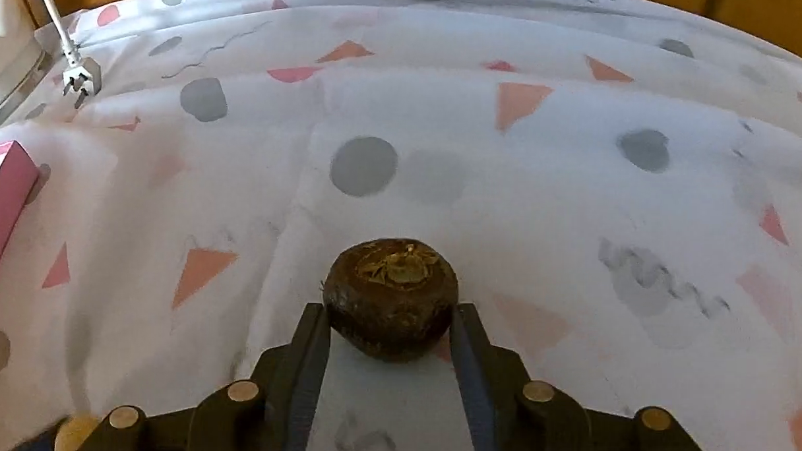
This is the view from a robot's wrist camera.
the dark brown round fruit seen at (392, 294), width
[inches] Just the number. 1.6
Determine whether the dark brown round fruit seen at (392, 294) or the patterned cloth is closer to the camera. dark brown round fruit
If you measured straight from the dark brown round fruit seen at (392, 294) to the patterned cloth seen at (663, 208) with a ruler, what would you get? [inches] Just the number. 5.3
